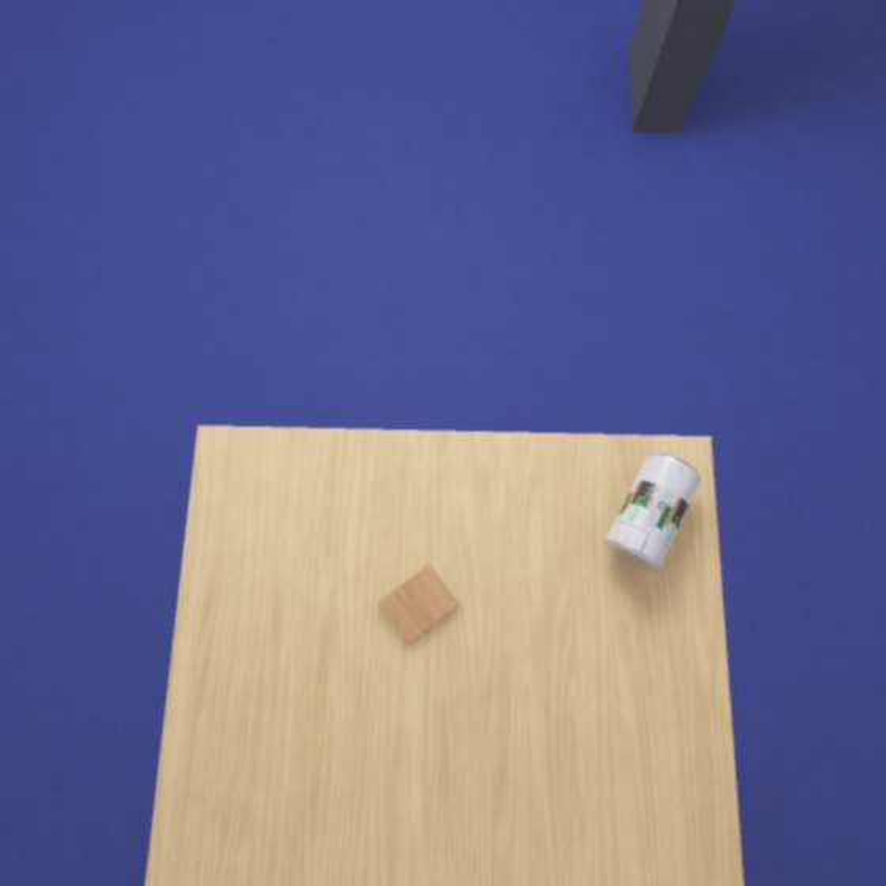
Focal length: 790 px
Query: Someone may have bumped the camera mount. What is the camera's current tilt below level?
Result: 74 degrees
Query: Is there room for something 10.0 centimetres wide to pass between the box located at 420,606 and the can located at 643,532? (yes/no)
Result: yes
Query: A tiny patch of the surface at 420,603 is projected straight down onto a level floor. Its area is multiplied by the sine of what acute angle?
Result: 90 degrees
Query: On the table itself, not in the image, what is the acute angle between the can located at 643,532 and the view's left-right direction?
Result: 61 degrees
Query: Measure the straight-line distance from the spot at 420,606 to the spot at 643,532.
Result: 26.2 centimetres
